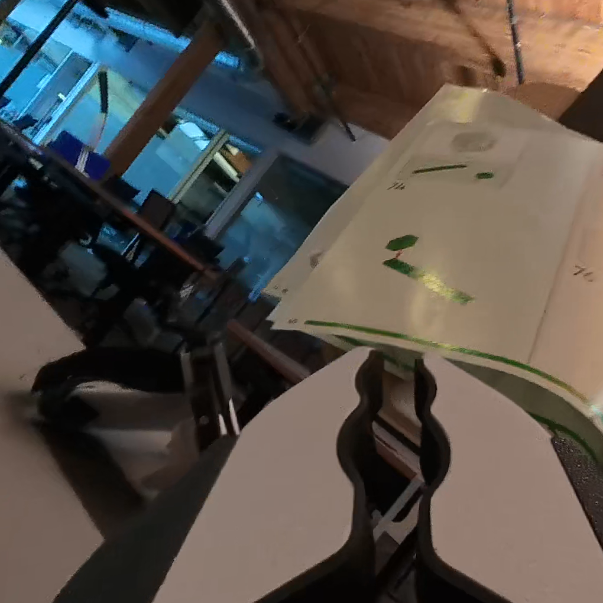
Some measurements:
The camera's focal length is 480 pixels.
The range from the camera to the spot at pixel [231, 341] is 391 cm.
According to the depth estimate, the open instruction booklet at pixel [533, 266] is 20 cm from the camera.
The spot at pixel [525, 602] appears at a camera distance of 5 cm.
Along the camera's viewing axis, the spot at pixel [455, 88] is 30 cm out.
